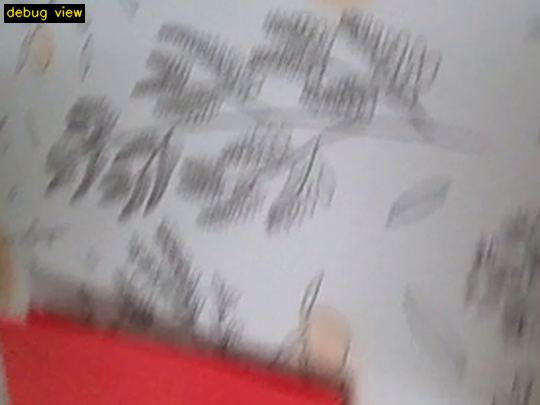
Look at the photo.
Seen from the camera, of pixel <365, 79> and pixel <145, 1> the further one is pixel <145, 1>.
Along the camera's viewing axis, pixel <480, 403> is 10.3 cm out.
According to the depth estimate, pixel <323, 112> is 11.9 cm from the camera.
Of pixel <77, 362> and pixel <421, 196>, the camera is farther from pixel <77, 362>.
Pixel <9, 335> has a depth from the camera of 20.1 cm.
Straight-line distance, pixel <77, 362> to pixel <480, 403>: 10.4 cm.
